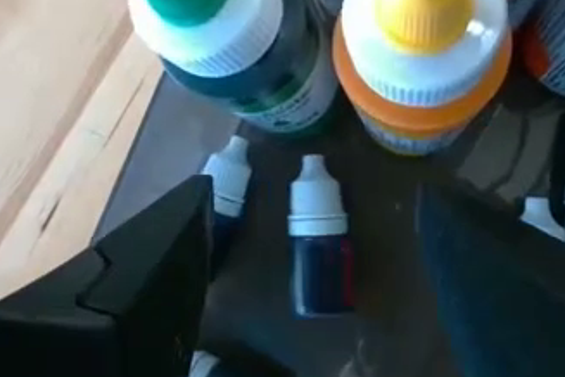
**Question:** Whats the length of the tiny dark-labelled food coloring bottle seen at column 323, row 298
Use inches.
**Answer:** 1.9 inches

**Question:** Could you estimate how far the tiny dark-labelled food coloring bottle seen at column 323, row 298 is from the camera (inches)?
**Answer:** 6.6 inches

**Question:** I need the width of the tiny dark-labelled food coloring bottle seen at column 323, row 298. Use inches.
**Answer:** 0.7 inches

